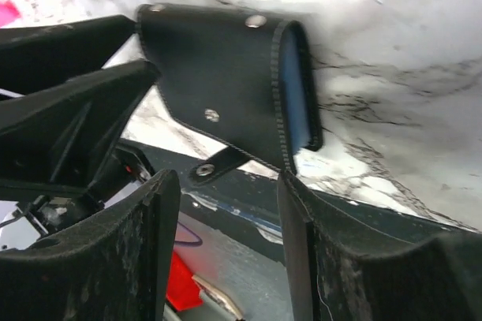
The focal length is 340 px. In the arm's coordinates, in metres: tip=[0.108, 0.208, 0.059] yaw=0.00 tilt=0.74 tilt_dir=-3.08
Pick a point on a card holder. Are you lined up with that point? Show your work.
Card holder: at (229, 54)
Spot straight below the gripper: (269, 137)
Offset right in the image ≈ -0.028 m
Offset up in the image ≈ 0.031 m
Image right, in the arm's axes = (cos(yaw), sin(yaw)) = (cos(0.00), sin(0.00)) = (1.000, 0.000)
Image up, in the arm's axes = (-sin(yaw), cos(yaw)) = (0.000, 1.000)
Move = offset right × image right + offset up × image up = -0.028 × (1.000, 0.000) + 0.031 × (0.000, 1.000) = (-0.028, 0.031) m
Goal = tip + move = (0.108, 0.208) + (-0.028, 0.031) = (0.080, 0.239) m
Length of the move = √((-0.028)² + 0.031²) = 0.042 m
Lined up (within 0.02 m)? 0.042 ≥ 0.02, so no
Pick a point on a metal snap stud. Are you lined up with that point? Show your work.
Metal snap stud: at (255, 21)
Spot straight below the gripper: (269, 137)
Offset right in the image ≈ -0.019 m
Offset up in the image ≈ 0.049 m
Image right, in the arm's axes = (cos(yaw), sin(yaw)) = (cos(0.00), sin(0.00)) = (1.000, 0.000)
Image up, in the arm's axes = (-sin(yaw), cos(yaw)) = (0.000, 1.000)
Move = offset right × image right + offset up × image up = -0.019 × (1.000, 0.000) + 0.049 × (0.000, 1.000) = (-0.019, 0.049) m
Goal = tip + move = (0.108, 0.208) + (-0.019, 0.049) = (0.089, 0.257) m
Length of the move = √((-0.019)² + 0.049²) = 0.053 m
Lined up (within 0.02 m)? 0.053 ≥ 0.02, so no
